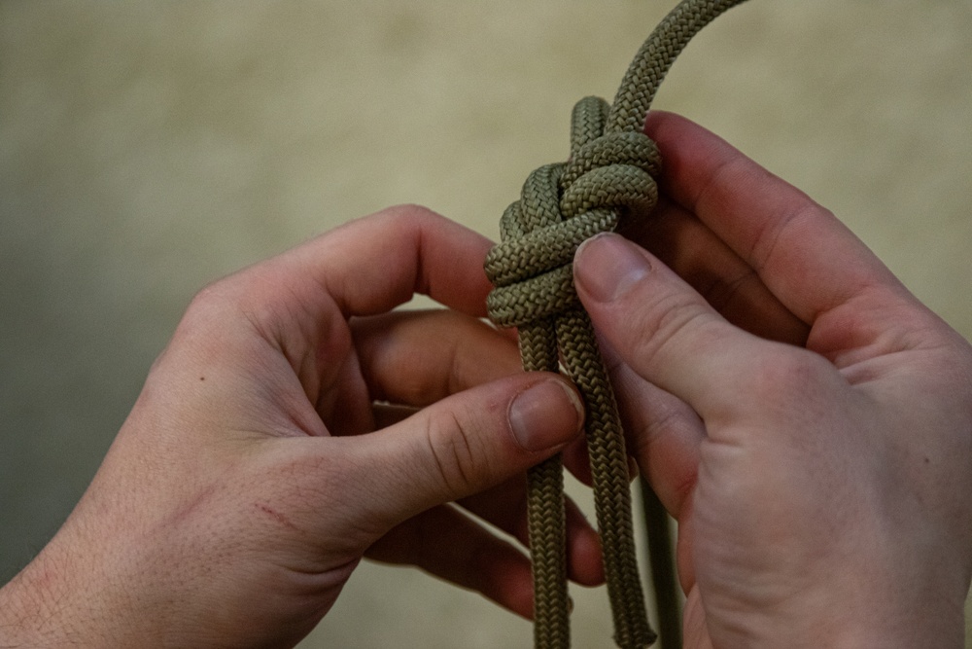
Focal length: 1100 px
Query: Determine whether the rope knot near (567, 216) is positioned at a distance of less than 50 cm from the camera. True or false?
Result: True.
